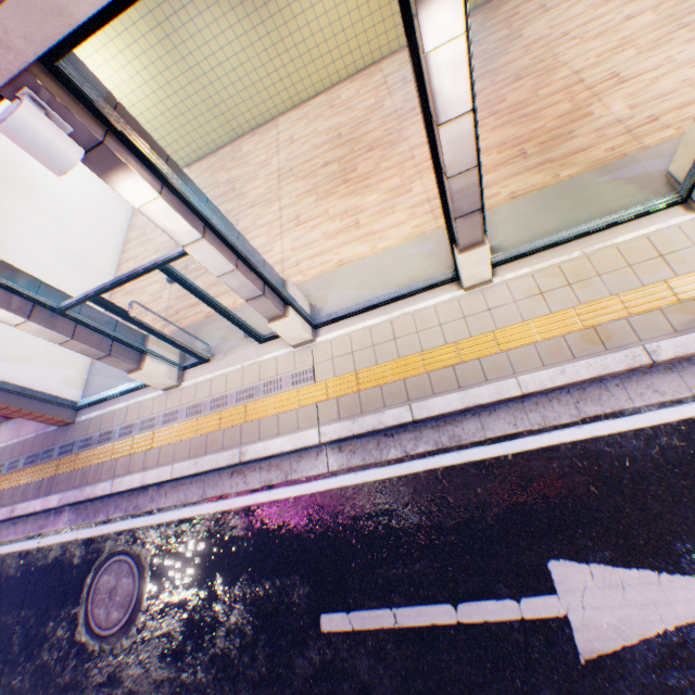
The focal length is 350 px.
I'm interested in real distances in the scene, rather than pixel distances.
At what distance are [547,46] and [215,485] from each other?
1012cm

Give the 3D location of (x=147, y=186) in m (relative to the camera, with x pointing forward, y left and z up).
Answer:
(3.21, 1.85, 1.49)

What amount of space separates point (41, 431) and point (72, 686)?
492 centimetres

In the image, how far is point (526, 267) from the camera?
4934 millimetres

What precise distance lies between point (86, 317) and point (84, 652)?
5093 mm

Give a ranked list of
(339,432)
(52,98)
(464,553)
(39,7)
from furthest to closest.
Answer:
(339,432) > (464,553) > (52,98) > (39,7)

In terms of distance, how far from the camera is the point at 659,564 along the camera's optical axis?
334 centimetres

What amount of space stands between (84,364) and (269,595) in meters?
6.67

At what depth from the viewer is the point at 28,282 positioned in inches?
185

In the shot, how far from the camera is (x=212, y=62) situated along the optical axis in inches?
332

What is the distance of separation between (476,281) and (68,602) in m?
8.33

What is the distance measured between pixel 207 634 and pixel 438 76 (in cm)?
683

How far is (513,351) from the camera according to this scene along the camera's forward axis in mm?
4508

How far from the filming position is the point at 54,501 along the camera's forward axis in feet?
21.8

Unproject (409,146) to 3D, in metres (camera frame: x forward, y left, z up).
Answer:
(7.04, -1.27, 4.08)

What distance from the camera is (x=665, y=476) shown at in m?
3.59

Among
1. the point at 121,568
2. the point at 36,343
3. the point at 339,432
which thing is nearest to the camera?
the point at 339,432

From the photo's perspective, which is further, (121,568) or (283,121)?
(283,121)

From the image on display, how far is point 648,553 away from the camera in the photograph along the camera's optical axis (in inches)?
134

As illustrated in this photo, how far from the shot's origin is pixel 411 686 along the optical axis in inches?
144

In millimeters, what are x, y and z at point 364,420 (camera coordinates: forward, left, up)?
(4895, -237, -1032)

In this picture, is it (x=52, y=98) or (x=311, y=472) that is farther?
(x=311, y=472)

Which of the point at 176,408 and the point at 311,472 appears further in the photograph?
the point at 176,408
